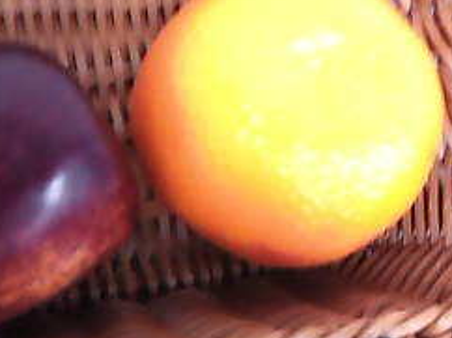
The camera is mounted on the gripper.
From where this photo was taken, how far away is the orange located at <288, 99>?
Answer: About 0.191 meters from the camera.
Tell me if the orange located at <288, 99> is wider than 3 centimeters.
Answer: yes
